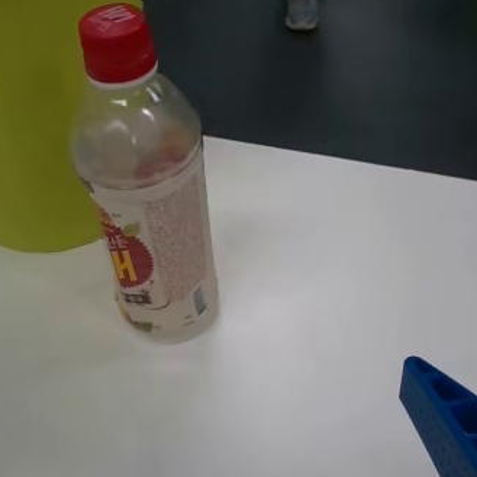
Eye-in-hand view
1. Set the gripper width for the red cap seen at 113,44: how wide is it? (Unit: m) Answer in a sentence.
A gripper closing on the red cap seen at 113,44 needs an opening of about 0.028 m.
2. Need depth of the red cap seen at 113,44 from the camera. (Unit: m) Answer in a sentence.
Measured from the camera, the red cap seen at 113,44 is 0.233 m away.
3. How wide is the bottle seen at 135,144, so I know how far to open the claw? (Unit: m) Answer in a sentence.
A gripper closing on the bottle seen at 135,144 needs an opening of about 0.060 m.
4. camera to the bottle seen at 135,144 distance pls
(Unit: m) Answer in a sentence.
The camera sees the bottle seen at 135,144 at a depth of 0.259 m.
